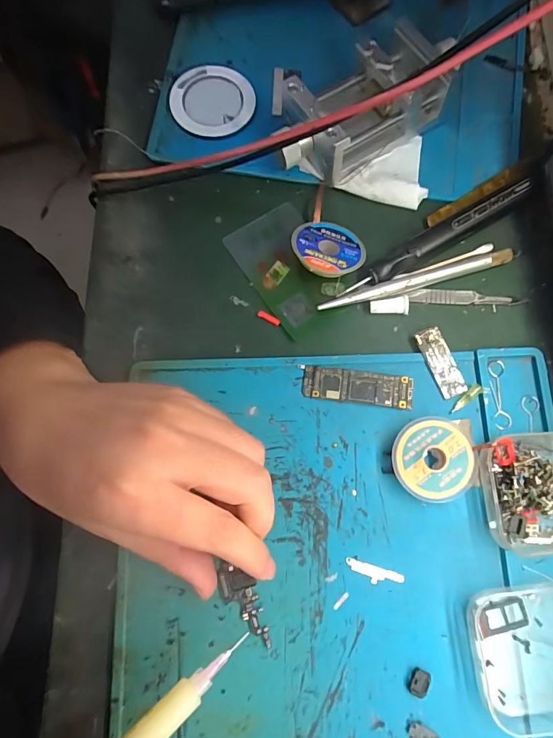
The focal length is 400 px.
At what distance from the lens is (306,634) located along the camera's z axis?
19.3 cm

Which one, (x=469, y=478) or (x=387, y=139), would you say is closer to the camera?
(x=469, y=478)

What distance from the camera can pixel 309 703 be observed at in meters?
0.18

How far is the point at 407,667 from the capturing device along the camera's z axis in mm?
184

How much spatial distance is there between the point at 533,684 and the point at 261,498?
0.17 metres

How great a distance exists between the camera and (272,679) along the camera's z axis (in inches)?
7.37

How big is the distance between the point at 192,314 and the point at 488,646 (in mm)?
248

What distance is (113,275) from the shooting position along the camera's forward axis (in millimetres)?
269

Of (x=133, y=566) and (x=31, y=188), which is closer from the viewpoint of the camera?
(x=133, y=566)

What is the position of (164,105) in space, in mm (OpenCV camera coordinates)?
(-76, -181, 305)

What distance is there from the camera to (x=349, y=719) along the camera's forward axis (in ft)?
0.59

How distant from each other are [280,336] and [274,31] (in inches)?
9.06

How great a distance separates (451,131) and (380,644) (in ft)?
1.09

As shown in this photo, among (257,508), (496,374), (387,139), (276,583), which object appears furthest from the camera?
(387,139)

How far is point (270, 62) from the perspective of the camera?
31.0 centimetres

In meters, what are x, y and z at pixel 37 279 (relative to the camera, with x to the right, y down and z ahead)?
(-0.175, -0.063, 0.317)

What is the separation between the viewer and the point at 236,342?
25.0 cm

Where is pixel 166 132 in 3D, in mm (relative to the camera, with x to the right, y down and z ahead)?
(-74, -160, 299)

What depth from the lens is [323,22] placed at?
0.31 m

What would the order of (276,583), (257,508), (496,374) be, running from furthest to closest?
1. (496,374)
2. (276,583)
3. (257,508)

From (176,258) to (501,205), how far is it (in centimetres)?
20.7
